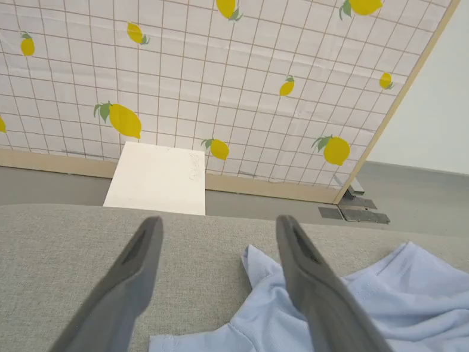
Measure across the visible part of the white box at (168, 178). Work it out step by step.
Actual span ≈ 20.7 cm
Endpoints: (114, 173), (205, 182)
Apparent span = √((205 - 114)² + (182 - 173)²) = 91 px
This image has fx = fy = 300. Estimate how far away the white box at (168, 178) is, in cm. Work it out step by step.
Distance from the camera = focal length · actual span / apparent span = 300 · 20.7 / 91 = 68.2 cm
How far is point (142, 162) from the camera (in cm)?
70.8
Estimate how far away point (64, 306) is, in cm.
23.0
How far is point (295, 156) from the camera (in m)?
0.791
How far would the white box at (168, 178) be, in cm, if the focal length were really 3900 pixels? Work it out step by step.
Distance from the camera = focal length · actual span / apparent span = 3900 · 20.7 / 91 = 887.1 cm
